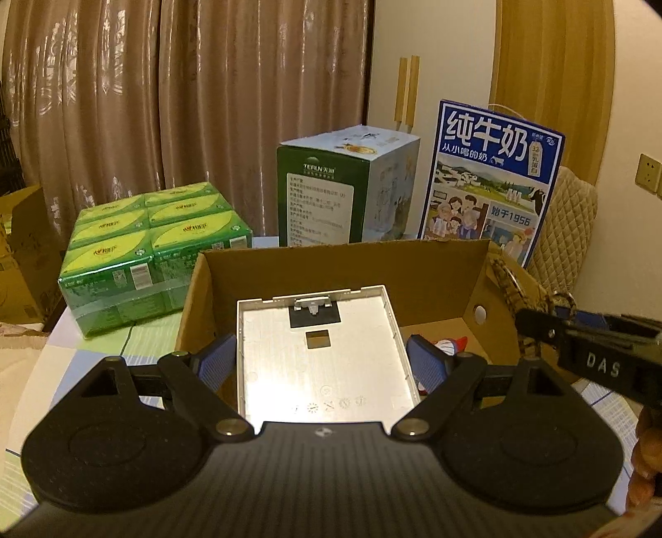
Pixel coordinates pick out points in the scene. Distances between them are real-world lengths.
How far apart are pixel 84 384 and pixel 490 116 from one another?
0.560m

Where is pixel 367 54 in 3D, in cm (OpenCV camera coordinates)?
(18.5, -87.6, 106.7)

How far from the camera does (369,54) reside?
1069mm

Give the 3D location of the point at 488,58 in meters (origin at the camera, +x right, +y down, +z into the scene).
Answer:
(0.336, -0.418, 0.460)

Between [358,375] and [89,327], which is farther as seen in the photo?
[89,327]

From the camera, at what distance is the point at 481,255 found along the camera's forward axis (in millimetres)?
348

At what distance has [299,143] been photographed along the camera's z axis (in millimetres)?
370

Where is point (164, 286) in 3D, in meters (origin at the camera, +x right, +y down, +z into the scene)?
(-0.201, 0.029, 0.352)

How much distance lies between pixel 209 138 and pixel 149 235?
0.970m

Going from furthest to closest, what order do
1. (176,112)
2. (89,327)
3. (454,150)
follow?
(176,112)
(454,150)
(89,327)

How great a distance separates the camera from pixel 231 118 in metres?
1.178

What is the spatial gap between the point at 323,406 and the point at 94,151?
1.545 meters

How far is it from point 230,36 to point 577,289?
5.279ft

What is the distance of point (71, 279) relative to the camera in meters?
0.276

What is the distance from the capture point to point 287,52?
103.5cm

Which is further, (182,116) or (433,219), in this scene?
(182,116)

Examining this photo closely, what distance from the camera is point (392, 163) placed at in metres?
0.399

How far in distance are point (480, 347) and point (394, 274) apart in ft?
0.545

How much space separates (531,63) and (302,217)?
59.5cm

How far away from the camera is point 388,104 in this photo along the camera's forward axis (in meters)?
0.973

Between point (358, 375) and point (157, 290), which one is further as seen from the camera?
point (157, 290)

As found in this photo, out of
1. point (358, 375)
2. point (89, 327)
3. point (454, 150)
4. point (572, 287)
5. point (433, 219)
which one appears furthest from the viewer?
point (572, 287)

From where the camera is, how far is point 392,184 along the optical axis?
1.396 feet
